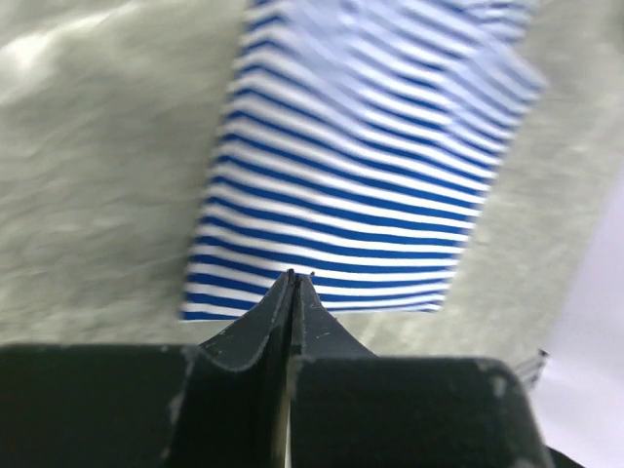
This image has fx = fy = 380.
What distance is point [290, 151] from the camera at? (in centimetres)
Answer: Around 19.5 centimeters.
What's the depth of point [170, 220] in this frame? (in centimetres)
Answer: Around 16.9 centimeters.
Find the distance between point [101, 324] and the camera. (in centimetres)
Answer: Around 16.6 centimeters.
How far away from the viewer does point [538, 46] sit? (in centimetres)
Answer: Around 30.5 centimeters.
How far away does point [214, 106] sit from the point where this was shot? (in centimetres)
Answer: Around 16.4 centimeters.
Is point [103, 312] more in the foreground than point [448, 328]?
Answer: Yes.
